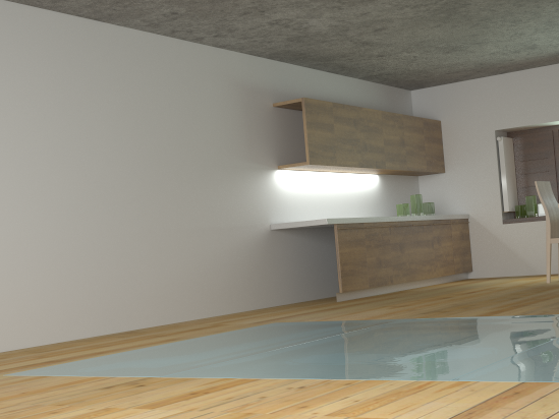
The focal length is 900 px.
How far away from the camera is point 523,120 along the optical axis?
10684 mm

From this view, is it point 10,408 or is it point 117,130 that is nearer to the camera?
point 10,408

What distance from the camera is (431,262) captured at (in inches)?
400

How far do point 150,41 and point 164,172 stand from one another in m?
1.11

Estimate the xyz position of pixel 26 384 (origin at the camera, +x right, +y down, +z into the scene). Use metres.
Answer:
(-1.18, 0.82, 4.25)

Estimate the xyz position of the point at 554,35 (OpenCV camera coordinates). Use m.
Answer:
(2.73, -1.73, 8.90)

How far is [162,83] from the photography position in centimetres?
773

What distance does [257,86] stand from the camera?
8839 mm

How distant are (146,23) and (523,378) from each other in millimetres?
5090

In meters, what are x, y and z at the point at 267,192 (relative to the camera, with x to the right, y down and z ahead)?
(-0.12, -0.16, 8.81)

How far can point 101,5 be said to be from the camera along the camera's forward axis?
22.2 feet

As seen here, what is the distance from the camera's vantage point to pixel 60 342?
259 inches

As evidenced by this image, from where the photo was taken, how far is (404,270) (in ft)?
31.6

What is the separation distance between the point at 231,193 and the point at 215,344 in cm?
307

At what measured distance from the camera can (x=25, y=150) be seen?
6.50 m

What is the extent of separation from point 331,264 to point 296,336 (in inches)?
163

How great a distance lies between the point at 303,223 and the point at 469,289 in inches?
71.0

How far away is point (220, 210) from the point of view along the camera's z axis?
820 cm

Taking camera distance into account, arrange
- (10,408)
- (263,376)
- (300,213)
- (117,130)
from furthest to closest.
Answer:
(300,213) → (117,130) → (263,376) → (10,408)

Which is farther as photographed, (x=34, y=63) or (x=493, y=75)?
(x=493, y=75)

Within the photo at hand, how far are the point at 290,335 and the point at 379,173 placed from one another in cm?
520

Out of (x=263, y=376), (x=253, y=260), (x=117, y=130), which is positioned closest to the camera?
(x=263, y=376)

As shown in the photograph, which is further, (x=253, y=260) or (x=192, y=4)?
(x=253, y=260)
